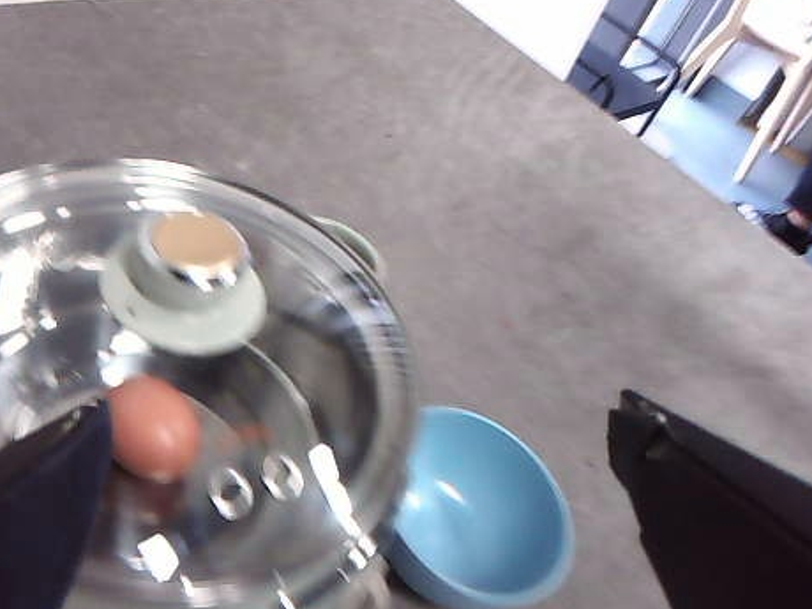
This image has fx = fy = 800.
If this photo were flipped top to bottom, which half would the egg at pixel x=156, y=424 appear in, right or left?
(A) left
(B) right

A

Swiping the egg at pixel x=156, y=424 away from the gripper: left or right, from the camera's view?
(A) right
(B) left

B

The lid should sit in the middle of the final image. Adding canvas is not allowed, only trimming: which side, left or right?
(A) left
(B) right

B

